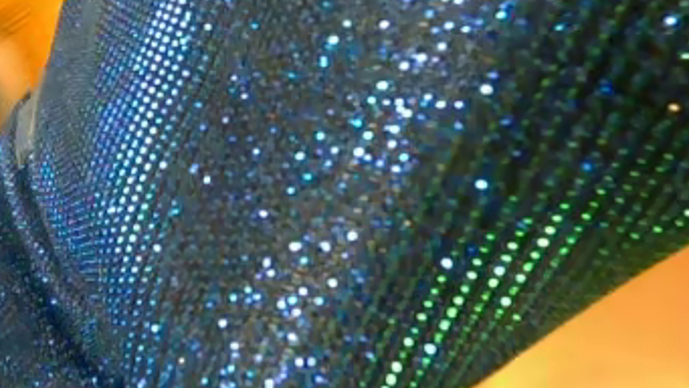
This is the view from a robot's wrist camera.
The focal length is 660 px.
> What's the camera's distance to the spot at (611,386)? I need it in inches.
The camera is 12.9 in from the spot at (611,386).
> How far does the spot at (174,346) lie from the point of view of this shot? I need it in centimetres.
6.8 cm.
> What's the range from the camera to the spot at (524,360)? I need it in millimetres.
Depth: 336 mm.
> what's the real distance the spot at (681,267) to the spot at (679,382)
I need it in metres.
They're about 0.050 m apart.
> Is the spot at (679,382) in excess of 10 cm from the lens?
yes
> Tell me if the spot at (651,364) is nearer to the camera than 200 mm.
no
